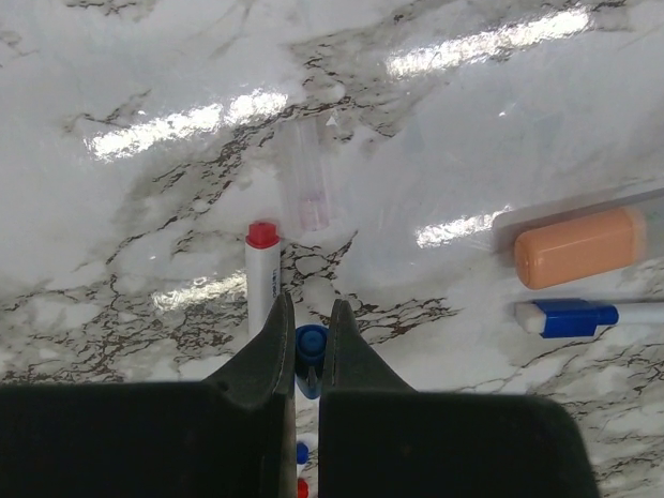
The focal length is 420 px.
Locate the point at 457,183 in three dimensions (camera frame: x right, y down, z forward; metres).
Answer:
(0.048, -0.025, 0.161)

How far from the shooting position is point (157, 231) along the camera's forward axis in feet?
0.539

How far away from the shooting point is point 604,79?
5.85 inches

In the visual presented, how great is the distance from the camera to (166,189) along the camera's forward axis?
0.158 metres

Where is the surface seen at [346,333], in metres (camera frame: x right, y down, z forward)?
(0.004, 0.021, 0.106)

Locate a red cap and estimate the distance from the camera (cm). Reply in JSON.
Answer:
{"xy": [261, 234], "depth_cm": 15.7}

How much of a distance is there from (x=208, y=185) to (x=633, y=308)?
0.600ft

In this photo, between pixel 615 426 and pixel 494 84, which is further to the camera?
pixel 615 426

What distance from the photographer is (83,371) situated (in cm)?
18.7

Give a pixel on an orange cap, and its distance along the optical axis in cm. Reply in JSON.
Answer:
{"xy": [575, 247], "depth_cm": 15.3}

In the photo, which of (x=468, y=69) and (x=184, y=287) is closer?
(x=468, y=69)

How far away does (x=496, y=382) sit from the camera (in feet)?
0.646

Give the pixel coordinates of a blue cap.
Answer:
[310,346]

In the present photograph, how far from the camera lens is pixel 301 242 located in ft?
0.550

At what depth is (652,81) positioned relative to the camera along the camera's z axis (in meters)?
0.149

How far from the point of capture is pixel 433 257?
17.2cm

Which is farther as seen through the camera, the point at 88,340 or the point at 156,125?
the point at 88,340

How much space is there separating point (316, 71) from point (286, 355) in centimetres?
9.9

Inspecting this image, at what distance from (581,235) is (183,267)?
0.153 metres

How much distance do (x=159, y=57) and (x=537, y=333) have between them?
0.178m
